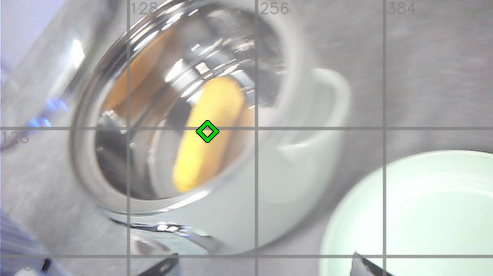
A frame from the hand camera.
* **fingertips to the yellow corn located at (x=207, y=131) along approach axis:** 234 millimetres
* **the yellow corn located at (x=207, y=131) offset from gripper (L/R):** left: 56 millimetres
